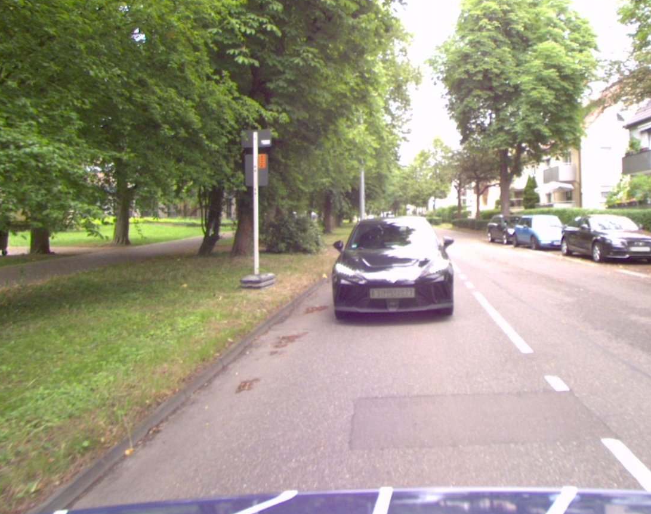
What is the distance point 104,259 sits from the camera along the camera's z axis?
19.0 metres

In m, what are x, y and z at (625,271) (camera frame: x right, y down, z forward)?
(8.02, 0.40, 13.69)

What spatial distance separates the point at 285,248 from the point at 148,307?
33.6 feet

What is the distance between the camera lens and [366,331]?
7958 millimetres

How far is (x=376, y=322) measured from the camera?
8.64 meters

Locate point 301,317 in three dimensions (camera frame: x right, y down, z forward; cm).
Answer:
(-34, 101, 940)

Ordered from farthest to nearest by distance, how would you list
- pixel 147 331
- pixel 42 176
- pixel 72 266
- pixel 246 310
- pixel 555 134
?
1. pixel 555 134
2. pixel 72 266
3. pixel 246 310
4. pixel 147 331
5. pixel 42 176

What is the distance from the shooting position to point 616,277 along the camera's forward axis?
41.1ft

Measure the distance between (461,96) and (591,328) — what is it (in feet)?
85.0

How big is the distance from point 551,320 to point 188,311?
5.70 metres

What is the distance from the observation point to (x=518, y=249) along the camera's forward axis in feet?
74.4

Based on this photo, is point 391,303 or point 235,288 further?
point 235,288

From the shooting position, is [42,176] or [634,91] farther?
[634,91]

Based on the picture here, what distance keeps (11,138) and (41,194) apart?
26.9 inches

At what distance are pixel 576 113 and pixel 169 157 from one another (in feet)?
91.2

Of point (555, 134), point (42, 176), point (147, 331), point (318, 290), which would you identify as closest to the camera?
point (42, 176)

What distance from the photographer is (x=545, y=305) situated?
29.9 feet

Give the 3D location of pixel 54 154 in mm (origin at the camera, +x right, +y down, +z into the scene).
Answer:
(-2902, -1132, 6245)

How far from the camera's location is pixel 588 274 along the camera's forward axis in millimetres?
13256

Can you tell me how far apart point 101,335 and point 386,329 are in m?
3.79

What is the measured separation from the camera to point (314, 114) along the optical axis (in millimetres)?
14086

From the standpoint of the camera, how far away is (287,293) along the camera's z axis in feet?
35.7

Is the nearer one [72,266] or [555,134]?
[72,266]
